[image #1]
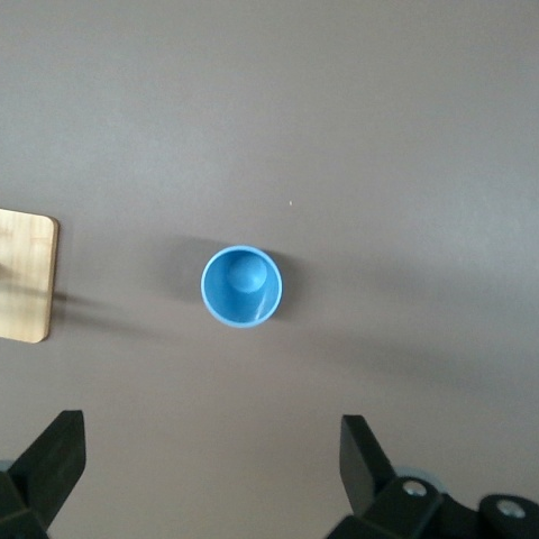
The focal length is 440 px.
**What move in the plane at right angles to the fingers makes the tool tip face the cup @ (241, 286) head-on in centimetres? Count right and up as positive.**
1.0, 1.5

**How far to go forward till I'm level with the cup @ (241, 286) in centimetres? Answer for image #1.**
36.3

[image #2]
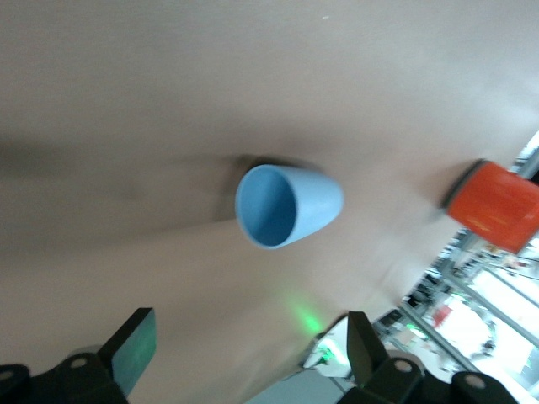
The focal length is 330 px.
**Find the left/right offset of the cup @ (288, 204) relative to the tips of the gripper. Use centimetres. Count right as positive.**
2.8

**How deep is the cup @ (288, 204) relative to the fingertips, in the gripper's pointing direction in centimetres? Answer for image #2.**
20.5

